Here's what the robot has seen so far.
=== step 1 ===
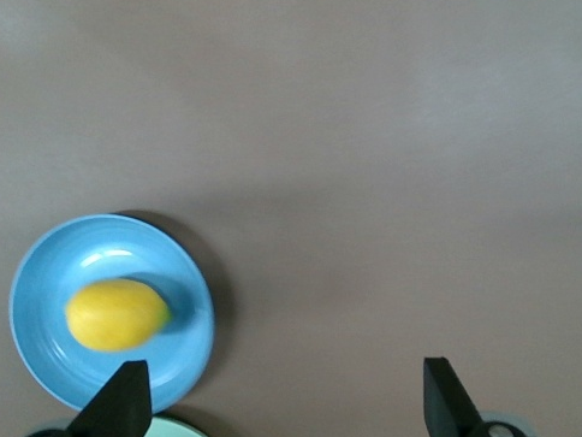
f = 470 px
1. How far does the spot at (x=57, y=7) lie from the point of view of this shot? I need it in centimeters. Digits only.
43.9
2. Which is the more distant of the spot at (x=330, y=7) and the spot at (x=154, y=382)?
spot at (x=154, y=382)
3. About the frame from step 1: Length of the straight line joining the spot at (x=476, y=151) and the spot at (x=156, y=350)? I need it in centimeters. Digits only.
35.7
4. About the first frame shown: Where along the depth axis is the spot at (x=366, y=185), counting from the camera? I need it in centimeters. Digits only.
42.4
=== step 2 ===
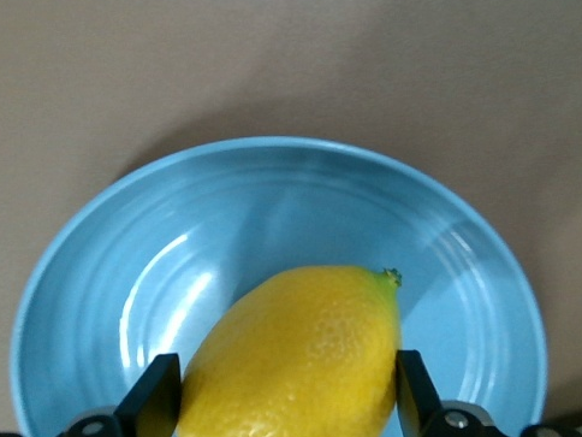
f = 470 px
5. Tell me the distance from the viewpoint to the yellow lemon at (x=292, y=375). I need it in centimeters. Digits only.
14.0
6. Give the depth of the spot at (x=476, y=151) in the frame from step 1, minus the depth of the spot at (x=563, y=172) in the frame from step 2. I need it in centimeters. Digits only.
23.7
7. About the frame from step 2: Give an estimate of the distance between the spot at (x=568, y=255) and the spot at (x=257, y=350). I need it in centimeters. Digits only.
12.8
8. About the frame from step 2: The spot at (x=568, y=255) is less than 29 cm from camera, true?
Yes.
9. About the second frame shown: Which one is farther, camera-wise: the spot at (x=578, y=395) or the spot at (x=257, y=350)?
spot at (x=578, y=395)
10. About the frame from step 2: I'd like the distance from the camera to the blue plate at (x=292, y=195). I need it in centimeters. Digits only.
16.9
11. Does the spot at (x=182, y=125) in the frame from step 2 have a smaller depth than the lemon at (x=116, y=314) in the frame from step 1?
Yes.
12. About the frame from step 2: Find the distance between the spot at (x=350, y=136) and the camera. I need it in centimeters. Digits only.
16.8
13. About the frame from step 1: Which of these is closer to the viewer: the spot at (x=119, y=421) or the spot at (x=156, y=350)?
spot at (x=119, y=421)
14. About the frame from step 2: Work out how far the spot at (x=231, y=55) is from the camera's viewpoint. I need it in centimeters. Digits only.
16.1
